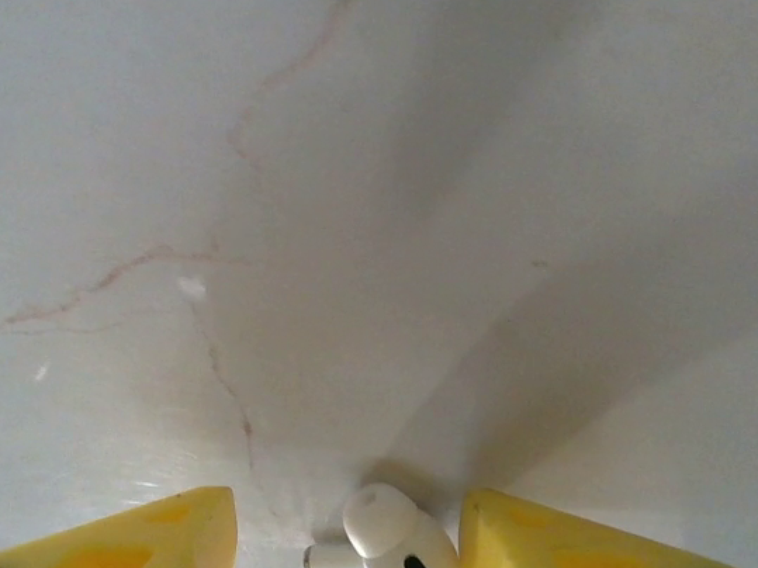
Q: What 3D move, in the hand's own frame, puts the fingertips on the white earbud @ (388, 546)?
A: 0.7 cm right; 0.2 cm down; 0.5 cm back
